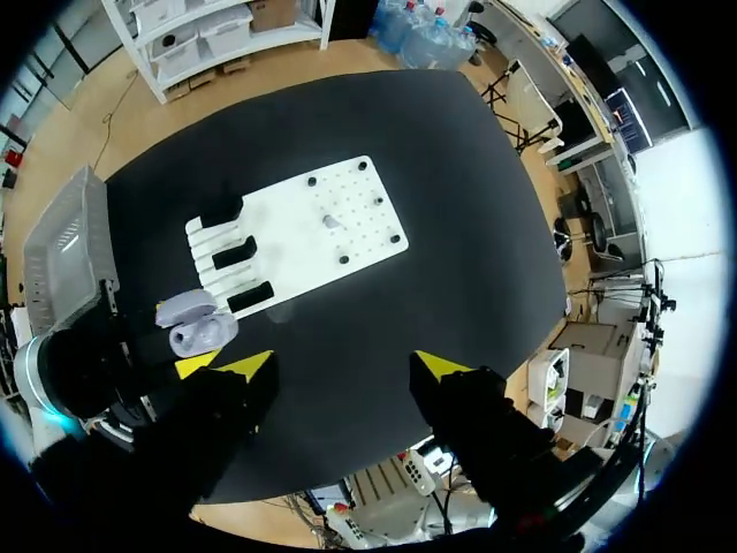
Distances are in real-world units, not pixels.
Please determine how far apart the spot at pixel 465,95 and the spot at pixel 326,469 are. The distance of the spot at pixel 465,95 from the spot at pixel 326,469 is about 812mm.
What distance is the spot at pixel 447,144 from the camera at? The range from the camera to the spot at pixel 447,144 is 387mm.
Find the distance between the spot at pixel 508,391 and the spot at pixel 343,389. The distance of the spot at pixel 508,391 from the spot at pixel 343,389 is about 1411mm.
How far is it from the spot at pixel 271,259 over to the spot at pixel 447,144? The straight-line distance between the spot at pixel 271,259 and the spot at pixel 447,144 is 366mm.
Who's closer to the camera, the spot at pixel 465,95 or the spot at pixel 343,389? In this photo, of the spot at pixel 465,95 and the spot at pixel 343,389, the one closer to the camera is the spot at pixel 343,389.
Judging by depth only, is the spot at pixel 473,326 nearer to the viewer than the spot at pixel 508,391? (Y/N) Y
What distance separates the spot at pixel 326,469 from the camera? The z-distance from the camera to the spot at pixel 326,469 is 305mm.
